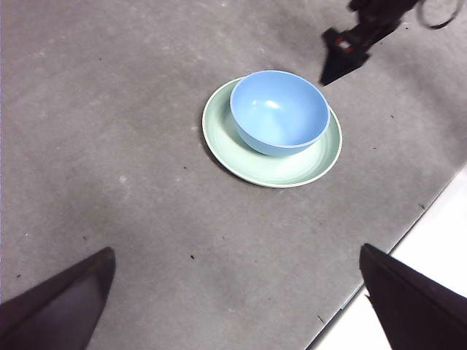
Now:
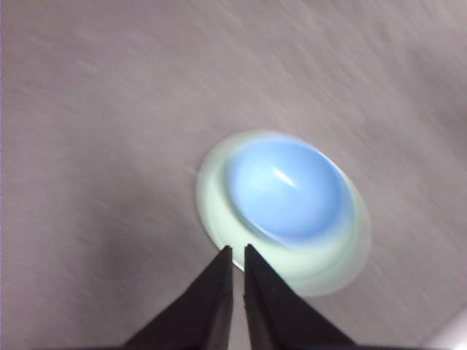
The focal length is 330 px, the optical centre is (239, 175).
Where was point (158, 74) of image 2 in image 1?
[62, 85]
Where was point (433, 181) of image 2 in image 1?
[354, 131]
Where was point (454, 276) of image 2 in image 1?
[386, 214]
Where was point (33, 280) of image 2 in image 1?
out of view
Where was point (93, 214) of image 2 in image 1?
[22, 246]
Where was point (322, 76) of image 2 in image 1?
[233, 51]
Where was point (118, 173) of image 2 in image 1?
[40, 198]
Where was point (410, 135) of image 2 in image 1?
[326, 92]
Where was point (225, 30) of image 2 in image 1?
[125, 22]
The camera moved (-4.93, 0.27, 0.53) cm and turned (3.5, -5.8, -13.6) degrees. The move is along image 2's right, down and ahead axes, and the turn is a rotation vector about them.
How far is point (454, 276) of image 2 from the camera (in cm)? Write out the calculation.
Match in image 1: (386, 214)
Lens distortion: small
Corrected for the turn = (386, 214) rotated by (-3.5, 5.8, 13.6) degrees = (413, 277)
Disparity in x = 413 - 454 = -41 px
Pixels from centre = 413 - 239 = 174 px
Depth = (focal length * move right - pixels from centre * move ahead) / disparity = (330 * (-4.93) - 174 * 0.53) / (-41) = (-1626.9 - 92.22) / (-41) = -1719.12 / (-41) = 41.9 cm
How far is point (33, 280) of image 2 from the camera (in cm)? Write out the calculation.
Match in image 1: out of view, so can't triangulate
Depth by eye: about 33.5 cm
